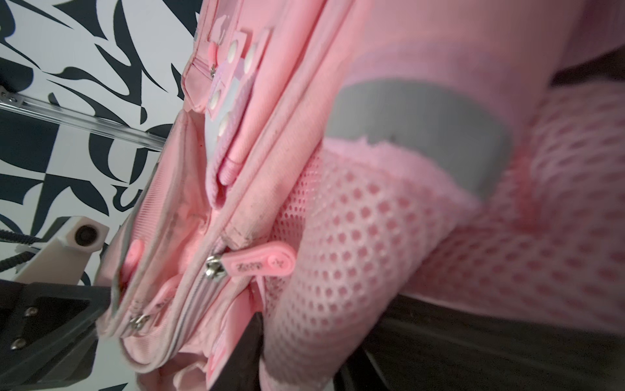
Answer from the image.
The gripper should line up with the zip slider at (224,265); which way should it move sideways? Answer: Left
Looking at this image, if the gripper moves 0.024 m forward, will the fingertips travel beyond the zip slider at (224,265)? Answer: Yes
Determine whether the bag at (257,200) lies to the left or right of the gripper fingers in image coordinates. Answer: Left
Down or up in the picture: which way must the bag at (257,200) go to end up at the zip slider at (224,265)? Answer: Down
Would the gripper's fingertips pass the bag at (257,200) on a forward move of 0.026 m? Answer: Yes
